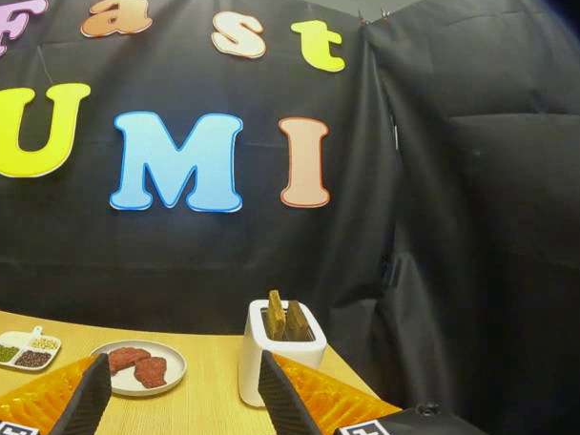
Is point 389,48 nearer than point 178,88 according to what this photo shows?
No

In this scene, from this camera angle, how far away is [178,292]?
32.09 inches

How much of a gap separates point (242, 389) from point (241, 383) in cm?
1.5

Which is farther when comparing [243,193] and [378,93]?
[378,93]

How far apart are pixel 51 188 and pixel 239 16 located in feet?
3.07

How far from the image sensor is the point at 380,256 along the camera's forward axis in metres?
1.06

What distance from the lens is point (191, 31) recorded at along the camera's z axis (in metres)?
0.83

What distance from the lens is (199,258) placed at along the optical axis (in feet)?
2.74

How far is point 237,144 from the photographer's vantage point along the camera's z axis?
2.868 feet

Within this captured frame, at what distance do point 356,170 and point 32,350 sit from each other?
1097mm

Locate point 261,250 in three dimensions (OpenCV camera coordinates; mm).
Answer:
(-82, 110, 911)

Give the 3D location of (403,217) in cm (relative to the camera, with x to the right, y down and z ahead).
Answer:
(41.6, -0.6, 105.4)

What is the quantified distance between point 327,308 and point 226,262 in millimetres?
407

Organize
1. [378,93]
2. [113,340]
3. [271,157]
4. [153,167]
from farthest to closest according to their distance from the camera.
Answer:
[378,93] → [271,157] → [153,167] → [113,340]

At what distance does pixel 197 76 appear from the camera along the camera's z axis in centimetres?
83.0

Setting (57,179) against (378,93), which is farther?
(378,93)

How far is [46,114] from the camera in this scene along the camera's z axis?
64.1cm

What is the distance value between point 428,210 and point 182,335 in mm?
857

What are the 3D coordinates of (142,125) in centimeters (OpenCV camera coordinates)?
(-38.9, -29.8, 74.8)

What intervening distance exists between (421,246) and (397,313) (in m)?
0.25

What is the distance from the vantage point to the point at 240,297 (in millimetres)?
891

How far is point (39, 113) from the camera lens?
63.0cm

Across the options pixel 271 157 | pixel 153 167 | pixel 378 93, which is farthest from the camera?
pixel 378 93
